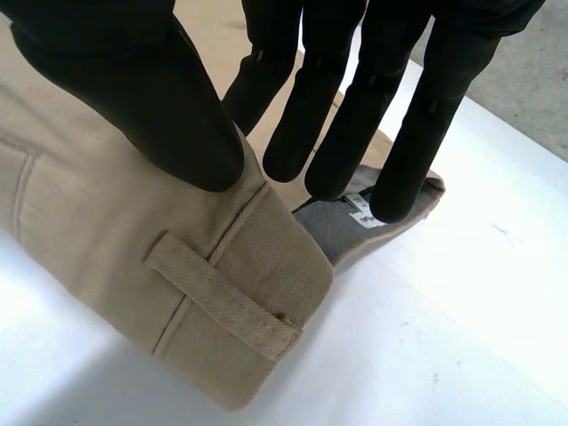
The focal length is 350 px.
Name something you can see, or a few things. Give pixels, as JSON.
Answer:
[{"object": "waistband", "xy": [269, 255]}]

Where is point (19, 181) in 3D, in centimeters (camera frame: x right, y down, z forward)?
(-10.1, -1.1, 13.4)

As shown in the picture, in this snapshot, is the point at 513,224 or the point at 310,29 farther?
the point at 513,224

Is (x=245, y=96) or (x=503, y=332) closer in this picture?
(x=245, y=96)

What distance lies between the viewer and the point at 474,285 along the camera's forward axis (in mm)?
258

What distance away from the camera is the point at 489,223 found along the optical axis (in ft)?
0.990

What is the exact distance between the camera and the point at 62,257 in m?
0.134

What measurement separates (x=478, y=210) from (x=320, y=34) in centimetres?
26.0

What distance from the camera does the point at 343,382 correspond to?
0.600ft

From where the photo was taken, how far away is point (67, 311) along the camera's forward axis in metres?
0.161

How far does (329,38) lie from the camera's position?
0.118 m

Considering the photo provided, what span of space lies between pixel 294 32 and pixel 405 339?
0.592 feet

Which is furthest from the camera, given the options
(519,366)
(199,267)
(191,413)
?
(519,366)

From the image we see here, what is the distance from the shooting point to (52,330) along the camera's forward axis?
15.5cm

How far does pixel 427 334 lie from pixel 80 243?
0.201 metres

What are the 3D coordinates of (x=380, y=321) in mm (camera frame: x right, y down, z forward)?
(61, 68, 212)

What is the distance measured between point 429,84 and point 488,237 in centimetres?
22.7

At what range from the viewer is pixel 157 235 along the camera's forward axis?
11.7 cm
